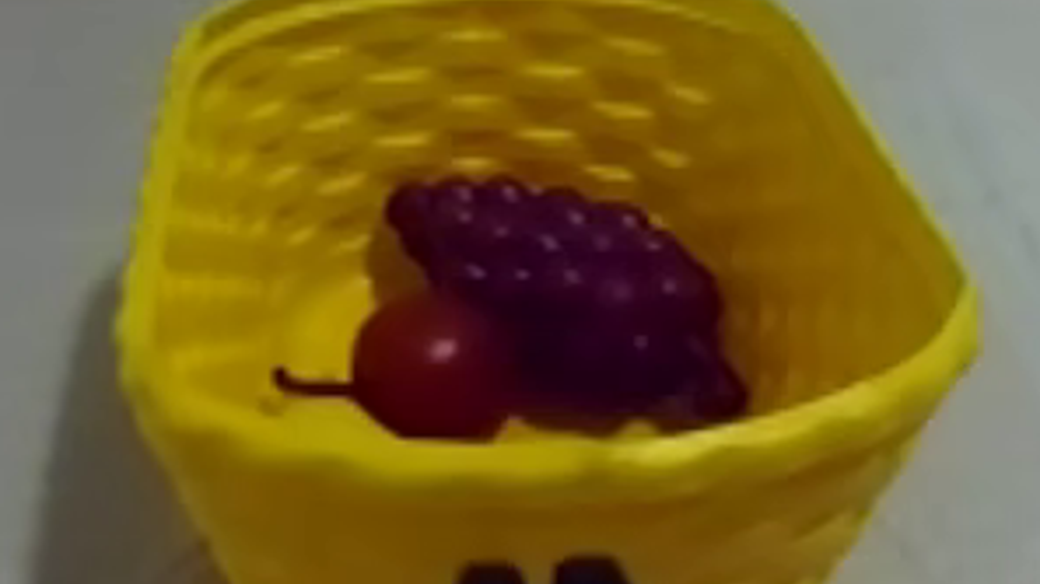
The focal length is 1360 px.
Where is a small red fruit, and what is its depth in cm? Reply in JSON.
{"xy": [428, 386], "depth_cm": 37.8}
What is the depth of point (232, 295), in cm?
40.2
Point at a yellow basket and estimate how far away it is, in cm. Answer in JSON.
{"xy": [625, 82], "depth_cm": 44.2}
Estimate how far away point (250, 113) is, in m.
0.42
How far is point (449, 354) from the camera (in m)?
0.38
